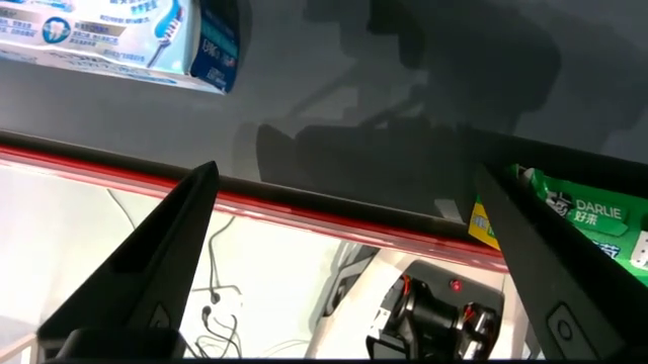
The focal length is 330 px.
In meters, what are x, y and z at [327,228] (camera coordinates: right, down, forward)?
(0.001, 0.021, 0.175)

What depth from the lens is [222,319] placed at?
49.59 inches

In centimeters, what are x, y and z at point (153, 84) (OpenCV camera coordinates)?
(-8.8, -5.4, 17.0)

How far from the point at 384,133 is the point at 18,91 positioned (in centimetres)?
19.6

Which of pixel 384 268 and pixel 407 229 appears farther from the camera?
pixel 384 268

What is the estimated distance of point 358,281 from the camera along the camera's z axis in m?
0.89

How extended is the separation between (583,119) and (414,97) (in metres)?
0.07

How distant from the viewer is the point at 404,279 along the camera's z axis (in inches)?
35.09

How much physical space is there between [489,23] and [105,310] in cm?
17.5

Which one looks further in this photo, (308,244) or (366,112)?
(308,244)

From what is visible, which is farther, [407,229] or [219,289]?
[219,289]

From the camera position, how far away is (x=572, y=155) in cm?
15.2

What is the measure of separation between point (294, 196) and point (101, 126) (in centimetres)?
10.9

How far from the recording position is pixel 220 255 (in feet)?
3.94

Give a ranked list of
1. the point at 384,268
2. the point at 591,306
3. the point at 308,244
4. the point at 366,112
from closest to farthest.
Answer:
the point at 591,306 < the point at 366,112 < the point at 384,268 < the point at 308,244

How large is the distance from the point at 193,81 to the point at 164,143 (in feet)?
0.15

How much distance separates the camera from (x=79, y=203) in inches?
49.39

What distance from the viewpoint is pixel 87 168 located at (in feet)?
0.60

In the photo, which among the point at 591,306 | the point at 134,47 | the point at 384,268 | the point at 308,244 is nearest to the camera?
the point at 591,306

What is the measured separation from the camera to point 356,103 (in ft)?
0.53

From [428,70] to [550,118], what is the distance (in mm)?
59

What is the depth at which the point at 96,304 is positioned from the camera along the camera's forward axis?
72 mm

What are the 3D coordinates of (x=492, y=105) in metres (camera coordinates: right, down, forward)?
(0.077, -0.038, 0.153)
